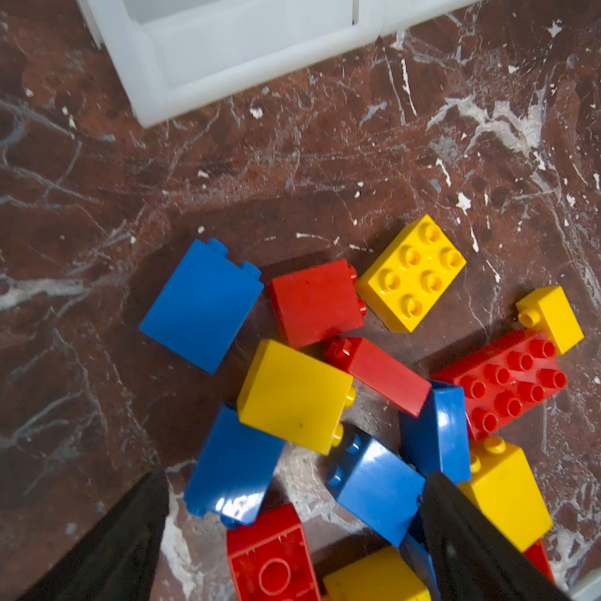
Question: To widen the gap between the yellow brick at pixel (400, 286) and the blue brick at pixel (207, 299) by moving only the yellow brick at pixel (400, 286), should it be shoved right or left in the image? Answer in JSON.
Answer: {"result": "right"}

Question: Suppose a hand presses on the camera-view right side of the yellow brick at pixel (400, 286) and shoves it sideways; will the yellow brick at pixel (400, 286) go away from the gripper or toward the gripper? Answer in JSON.
Answer: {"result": "toward the gripper"}

Question: In the camera image, which way does the gripper travel when it goes straight from the blue brick at pixel (207, 299) over to the small red lego at pixel (353, 355): right or left? Answer in JSON.
Answer: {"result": "right"}

